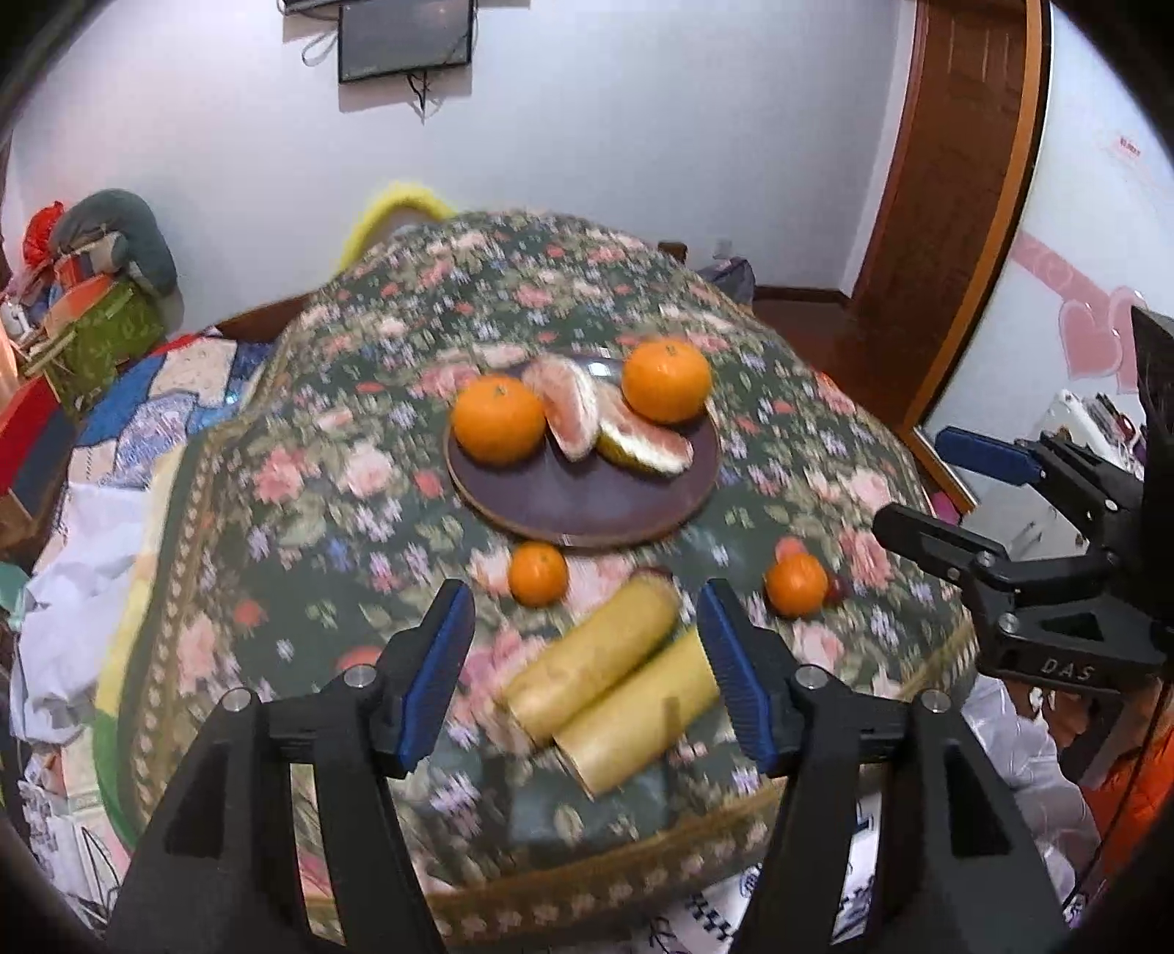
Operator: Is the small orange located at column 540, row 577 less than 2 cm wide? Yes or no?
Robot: No.
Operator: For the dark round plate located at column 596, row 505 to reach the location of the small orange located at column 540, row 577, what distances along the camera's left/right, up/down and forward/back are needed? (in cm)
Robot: Left 3.0 cm, then down 3.4 cm, then back 6.2 cm.
